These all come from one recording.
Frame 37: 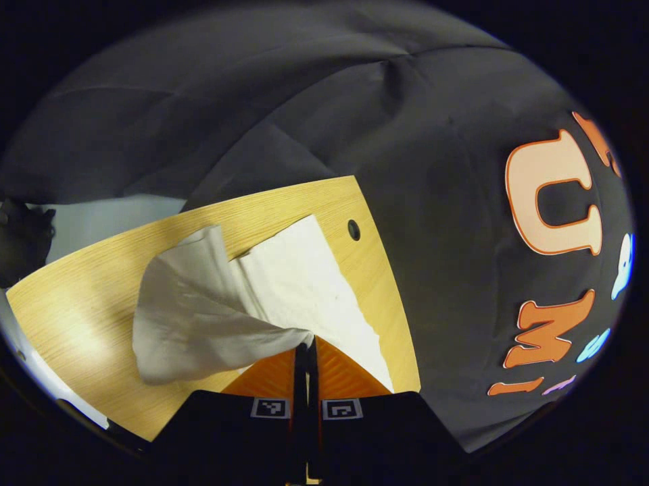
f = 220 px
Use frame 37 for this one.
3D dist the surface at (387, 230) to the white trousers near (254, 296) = 475 mm.
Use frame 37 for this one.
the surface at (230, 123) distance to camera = 434 mm.
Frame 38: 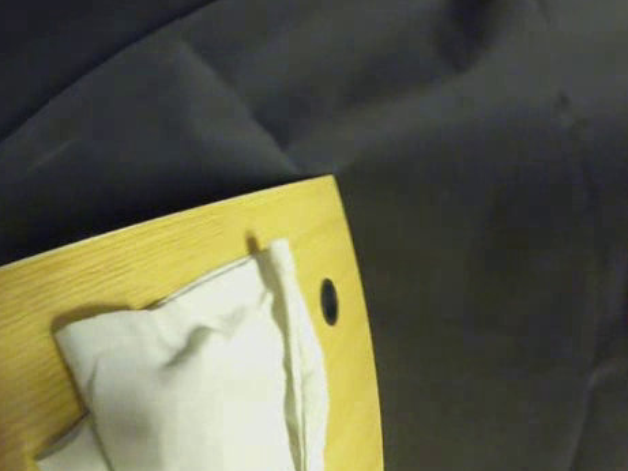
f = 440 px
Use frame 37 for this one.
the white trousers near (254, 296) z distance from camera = 265 mm.
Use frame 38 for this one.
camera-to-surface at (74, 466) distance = 141 mm.
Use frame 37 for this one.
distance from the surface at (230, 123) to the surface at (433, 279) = 745 mm.
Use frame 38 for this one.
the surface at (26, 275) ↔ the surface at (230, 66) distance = 398 mm.
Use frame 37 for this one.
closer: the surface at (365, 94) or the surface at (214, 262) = The surface at (214, 262).
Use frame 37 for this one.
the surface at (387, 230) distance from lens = 629 mm.
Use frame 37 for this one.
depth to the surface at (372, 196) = 607 mm.
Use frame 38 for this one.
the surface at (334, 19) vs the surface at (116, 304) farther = The surface at (334, 19).
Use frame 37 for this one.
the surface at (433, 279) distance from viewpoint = 584 mm.
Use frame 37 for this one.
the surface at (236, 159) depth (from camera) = 546 mm.
